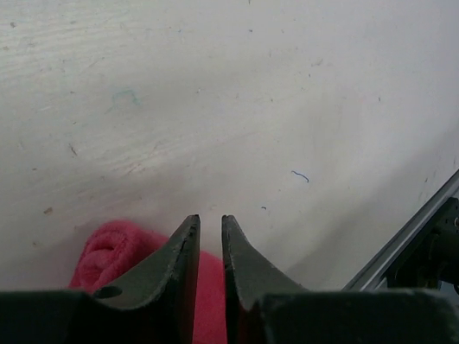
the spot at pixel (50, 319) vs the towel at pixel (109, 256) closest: the spot at pixel (50, 319)
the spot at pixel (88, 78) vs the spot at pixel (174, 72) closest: the spot at pixel (88, 78)
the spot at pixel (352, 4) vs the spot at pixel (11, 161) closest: the spot at pixel (11, 161)
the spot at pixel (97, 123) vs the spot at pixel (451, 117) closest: the spot at pixel (97, 123)
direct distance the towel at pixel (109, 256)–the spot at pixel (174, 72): 101 mm
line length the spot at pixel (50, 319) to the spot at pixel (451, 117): 551 mm
